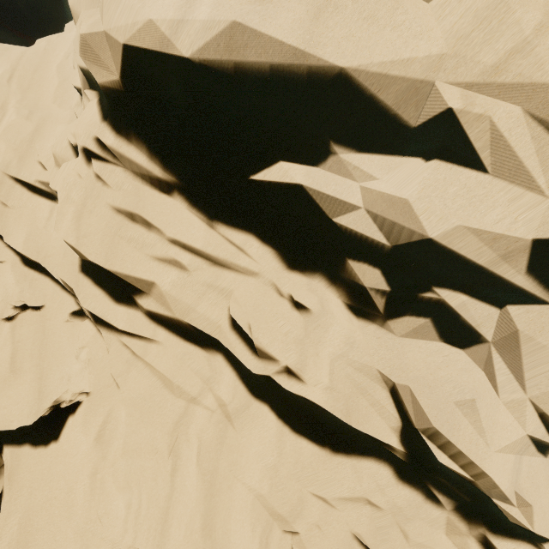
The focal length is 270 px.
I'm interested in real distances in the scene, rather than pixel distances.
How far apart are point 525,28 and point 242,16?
340 centimetres

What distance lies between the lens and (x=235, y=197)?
5574 millimetres

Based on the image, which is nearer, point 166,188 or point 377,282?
point 377,282

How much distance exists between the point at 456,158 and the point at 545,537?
6761 millimetres

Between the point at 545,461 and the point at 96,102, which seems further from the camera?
the point at 96,102

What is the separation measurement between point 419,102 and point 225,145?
3104 millimetres

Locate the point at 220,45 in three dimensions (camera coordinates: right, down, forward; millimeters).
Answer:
(-755, -3169, 3805)

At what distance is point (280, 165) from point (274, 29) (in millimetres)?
1747

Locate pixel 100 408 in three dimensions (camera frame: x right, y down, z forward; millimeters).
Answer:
(-4885, 3775, 7719)

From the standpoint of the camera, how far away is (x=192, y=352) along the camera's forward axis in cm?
740

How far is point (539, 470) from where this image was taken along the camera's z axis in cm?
504

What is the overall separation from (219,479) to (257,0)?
988cm

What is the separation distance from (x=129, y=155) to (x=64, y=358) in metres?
6.21

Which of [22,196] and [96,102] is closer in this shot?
[96,102]

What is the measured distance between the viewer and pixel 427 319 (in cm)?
488

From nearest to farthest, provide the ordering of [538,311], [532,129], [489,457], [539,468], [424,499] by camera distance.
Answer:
1. [532,129]
2. [538,311]
3. [489,457]
4. [539,468]
5. [424,499]

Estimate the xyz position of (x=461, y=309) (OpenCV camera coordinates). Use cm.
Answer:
(302, 56, 445)

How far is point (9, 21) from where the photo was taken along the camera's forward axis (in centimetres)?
2986

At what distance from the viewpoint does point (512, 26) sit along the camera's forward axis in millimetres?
3240

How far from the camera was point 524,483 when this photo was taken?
191 inches

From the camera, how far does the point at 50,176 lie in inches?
337

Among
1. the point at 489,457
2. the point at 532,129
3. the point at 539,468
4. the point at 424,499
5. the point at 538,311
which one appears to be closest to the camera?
the point at 532,129

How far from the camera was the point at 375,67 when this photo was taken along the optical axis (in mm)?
3625
